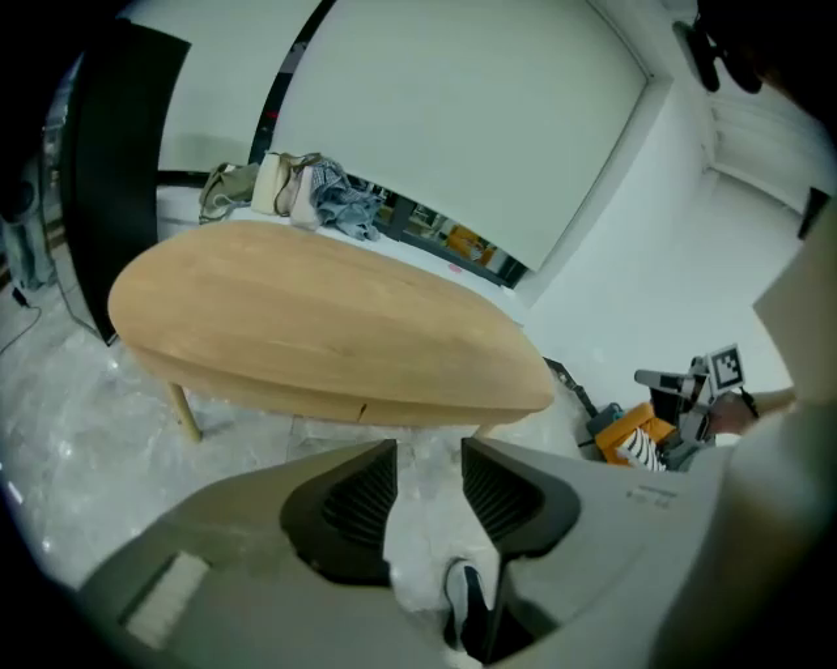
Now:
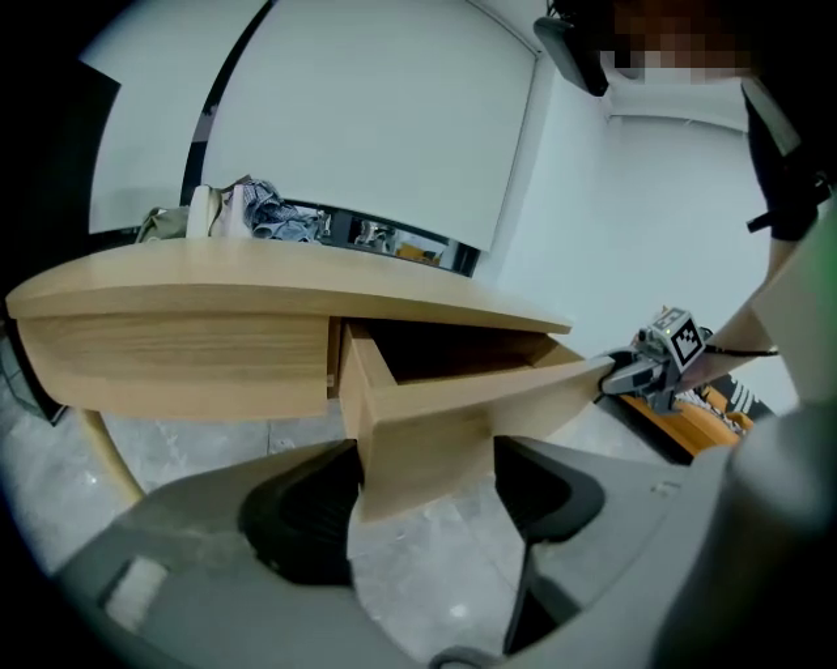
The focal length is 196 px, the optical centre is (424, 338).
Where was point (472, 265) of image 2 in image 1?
[517, 278]
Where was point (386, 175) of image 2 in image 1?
[456, 173]
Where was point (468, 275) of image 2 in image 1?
[511, 286]
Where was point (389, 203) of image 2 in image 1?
[451, 201]
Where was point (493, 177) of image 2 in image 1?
[565, 198]
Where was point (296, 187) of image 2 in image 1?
[363, 165]
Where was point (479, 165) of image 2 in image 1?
[554, 183]
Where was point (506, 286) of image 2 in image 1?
[541, 310]
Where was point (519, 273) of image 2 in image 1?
[559, 301]
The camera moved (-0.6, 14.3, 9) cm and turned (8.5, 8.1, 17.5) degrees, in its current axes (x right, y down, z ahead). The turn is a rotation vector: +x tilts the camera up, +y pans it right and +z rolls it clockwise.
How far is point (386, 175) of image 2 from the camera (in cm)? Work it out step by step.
In image 1: (456, 173)
Lens distortion: too large to triangulate
Estimated depth ≈ 82.2 cm
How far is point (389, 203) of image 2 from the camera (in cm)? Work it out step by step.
In image 1: (451, 201)
Lens distortion: too large to triangulate
Estimated depth ≈ 89.5 cm
